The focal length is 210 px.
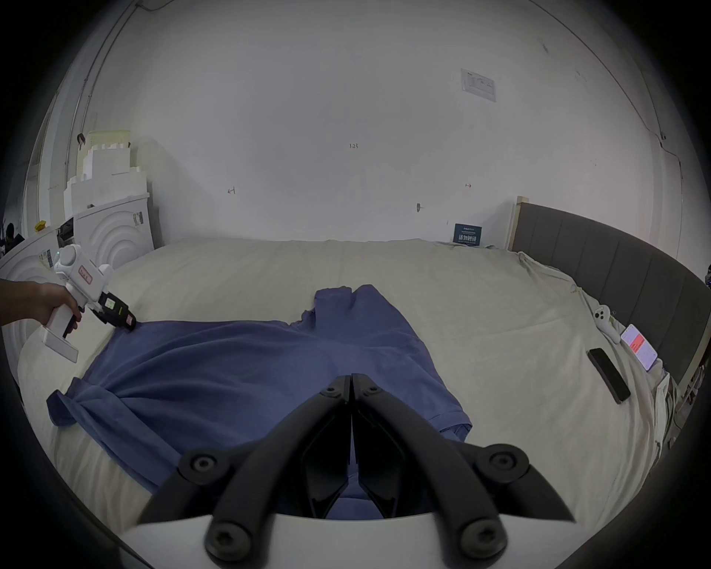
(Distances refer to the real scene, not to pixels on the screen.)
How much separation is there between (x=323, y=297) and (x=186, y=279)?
1.453 feet

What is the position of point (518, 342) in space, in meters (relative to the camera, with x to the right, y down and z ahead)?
(0.318, 0.112, 0.322)

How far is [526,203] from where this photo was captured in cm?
82.9

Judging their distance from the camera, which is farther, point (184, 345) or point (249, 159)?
point (249, 159)

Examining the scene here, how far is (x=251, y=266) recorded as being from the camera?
0.61 meters

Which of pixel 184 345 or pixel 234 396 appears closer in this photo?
pixel 234 396

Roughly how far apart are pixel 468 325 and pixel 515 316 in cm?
14.7

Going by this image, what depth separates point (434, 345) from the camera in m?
0.33

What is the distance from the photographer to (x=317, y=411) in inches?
2.79

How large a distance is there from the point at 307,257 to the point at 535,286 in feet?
2.59

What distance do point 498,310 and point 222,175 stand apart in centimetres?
130.4

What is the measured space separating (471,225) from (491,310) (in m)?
0.78

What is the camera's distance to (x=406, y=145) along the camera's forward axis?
85.0cm

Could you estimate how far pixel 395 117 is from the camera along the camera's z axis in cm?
78.5

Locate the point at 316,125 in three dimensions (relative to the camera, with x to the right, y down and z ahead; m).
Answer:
(-0.186, -0.755, 0.797)

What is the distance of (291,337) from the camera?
0.32 meters

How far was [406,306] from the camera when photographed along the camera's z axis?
0.44 m

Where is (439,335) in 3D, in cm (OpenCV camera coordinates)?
(15.1, 9.0, 35.4)

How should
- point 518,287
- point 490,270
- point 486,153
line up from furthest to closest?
point 486,153
point 490,270
point 518,287

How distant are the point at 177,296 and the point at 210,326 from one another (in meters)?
0.20

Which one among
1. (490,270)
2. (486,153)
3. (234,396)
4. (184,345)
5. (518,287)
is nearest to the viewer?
(234,396)

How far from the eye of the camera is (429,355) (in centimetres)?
29.8

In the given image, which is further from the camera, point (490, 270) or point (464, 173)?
point (464, 173)
